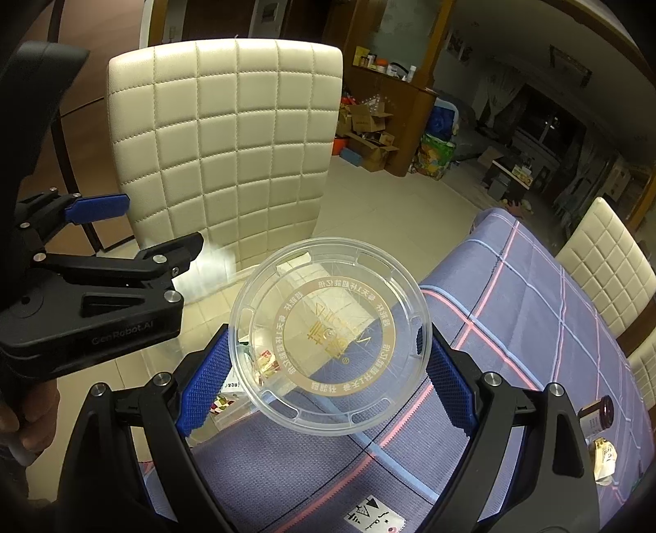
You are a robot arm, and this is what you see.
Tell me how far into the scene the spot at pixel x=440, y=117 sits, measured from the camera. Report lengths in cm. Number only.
207.2
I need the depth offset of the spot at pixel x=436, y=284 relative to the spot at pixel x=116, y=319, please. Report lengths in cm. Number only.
20.4
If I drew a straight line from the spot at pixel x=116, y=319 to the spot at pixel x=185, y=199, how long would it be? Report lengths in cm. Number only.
33.5
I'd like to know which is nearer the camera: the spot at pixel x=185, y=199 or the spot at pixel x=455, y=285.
spot at pixel x=455, y=285
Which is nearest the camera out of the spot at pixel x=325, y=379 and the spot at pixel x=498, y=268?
spot at pixel x=325, y=379
